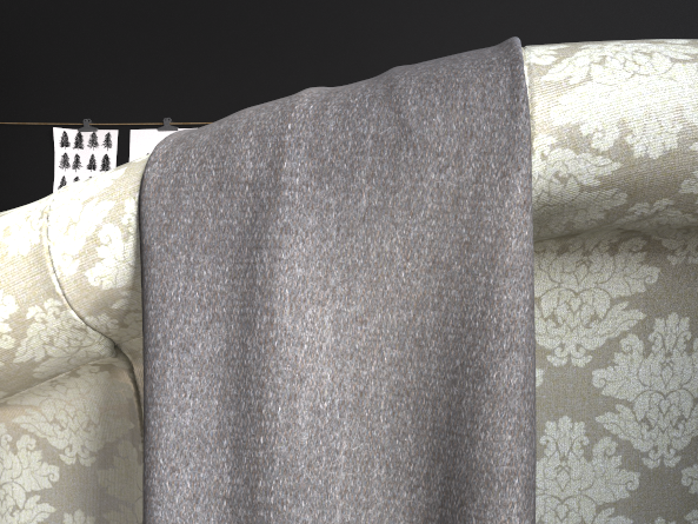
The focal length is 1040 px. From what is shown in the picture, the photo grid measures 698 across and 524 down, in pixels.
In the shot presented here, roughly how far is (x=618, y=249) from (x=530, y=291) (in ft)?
0.72

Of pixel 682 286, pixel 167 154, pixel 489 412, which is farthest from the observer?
pixel 682 286

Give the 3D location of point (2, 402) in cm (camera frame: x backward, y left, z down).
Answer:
(-128, 43, 17)

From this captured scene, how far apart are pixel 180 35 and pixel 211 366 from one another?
5.17 m

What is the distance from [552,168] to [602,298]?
0.73ft

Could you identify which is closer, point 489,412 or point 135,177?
point 489,412

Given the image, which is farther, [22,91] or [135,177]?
[22,91]

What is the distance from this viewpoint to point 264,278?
102 cm

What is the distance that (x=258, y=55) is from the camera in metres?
5.81

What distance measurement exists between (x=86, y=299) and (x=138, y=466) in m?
0.27

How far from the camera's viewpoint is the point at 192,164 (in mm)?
1071

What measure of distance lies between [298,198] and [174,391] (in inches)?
8.8

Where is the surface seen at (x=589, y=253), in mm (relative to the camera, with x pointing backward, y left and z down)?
(-1152, -264, -9)

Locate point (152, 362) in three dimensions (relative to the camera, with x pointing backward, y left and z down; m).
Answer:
(-1.02, 0.19, 0.10)

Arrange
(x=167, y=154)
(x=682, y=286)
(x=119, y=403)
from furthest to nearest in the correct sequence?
(x=119, y=403) → (x=682, y=286) → (x=167, y=154)

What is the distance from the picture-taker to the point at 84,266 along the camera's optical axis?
1104 millimetres

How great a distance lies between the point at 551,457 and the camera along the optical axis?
1177mm

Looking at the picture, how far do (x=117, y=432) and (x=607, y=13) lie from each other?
455 cm

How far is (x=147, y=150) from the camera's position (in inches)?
233

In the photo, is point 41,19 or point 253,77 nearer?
point 253,77

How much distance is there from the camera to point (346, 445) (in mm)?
1010

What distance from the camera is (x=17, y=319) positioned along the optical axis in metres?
1.14

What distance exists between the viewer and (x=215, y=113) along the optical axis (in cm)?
584
